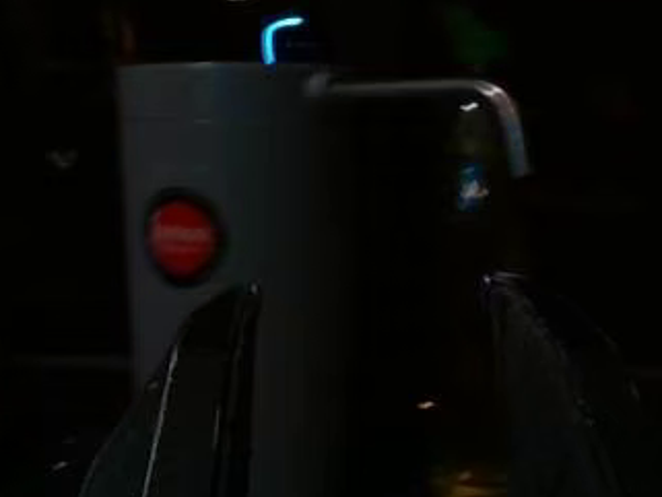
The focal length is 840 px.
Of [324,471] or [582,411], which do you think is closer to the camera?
[582,411]

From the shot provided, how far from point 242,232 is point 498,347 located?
301mm

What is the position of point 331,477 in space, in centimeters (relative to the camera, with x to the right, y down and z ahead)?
(-0.1, 12.0, 45.8)

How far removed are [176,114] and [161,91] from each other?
0.52 inches

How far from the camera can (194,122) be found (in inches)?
15.50

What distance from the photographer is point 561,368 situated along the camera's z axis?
0.09 metres

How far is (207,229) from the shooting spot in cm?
39.9

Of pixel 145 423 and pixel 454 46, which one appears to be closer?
pixel 145 423

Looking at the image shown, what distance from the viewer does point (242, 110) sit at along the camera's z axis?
39.5 cm

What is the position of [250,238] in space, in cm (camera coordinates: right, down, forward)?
(-3.9, -0.6, 40.2)

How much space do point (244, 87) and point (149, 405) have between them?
0.33m

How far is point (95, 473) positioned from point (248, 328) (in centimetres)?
2.6

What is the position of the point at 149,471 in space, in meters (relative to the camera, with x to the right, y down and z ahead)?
(-0.016, 0.019, 0.073)

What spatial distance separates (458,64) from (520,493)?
44.0cm

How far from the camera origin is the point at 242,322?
3.67 inches

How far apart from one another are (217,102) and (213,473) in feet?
1.10

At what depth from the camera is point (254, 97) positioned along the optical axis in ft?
1.30

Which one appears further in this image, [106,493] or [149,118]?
[149,118]

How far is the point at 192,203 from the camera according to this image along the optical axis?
15.70 inches

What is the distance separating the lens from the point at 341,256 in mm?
437

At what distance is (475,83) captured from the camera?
1.196 feet
